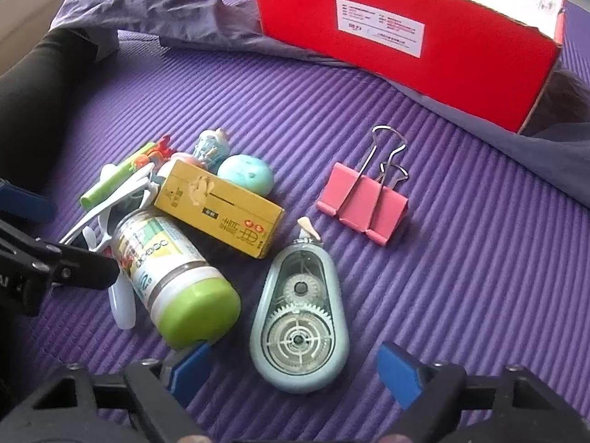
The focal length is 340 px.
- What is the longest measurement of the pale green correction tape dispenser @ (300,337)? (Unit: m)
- ~0.078 m
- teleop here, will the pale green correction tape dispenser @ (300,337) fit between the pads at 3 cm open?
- nope
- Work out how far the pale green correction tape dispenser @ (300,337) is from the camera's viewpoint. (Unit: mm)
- ~172 mm
